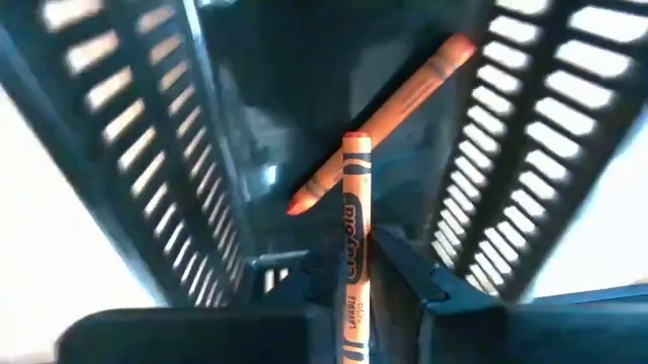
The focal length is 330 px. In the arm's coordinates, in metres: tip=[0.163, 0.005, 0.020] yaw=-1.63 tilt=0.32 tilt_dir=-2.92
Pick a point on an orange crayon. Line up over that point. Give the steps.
Orange crayon: pixel (354, 203)
Where the gripper would land: (350, 181)
Error right in the image ≈ -0.003 m
Error up in the image ≈ 0.014 m (as if seen from straight overhead; perspective puts the point's pixel below the landing spot)
Image right, in the arm's axes = (cos(yaw), sin(yaw)) = (cos(-1.63), sin(-1.63)) = (-0.059, -0.998)
Image up, in the arm's axes = (-sin(yaw), cos(yaw)) = (0.998, -0.059)
Move = error right × image right + error up × image up = -0.003 × (-0.059, -0.998) + 0.014 × (0.998, -0.059) = (0.014, 0.002) m
Goal = tip + move = (0.163, 0.005) + (0.014, 0.002) = (0.177, 0.007) m
Distance to move = √(0.014² + 0.002²) = 0.014 m
Lined up already (within 0.02 m)? 0.014 < 0.02, so yes
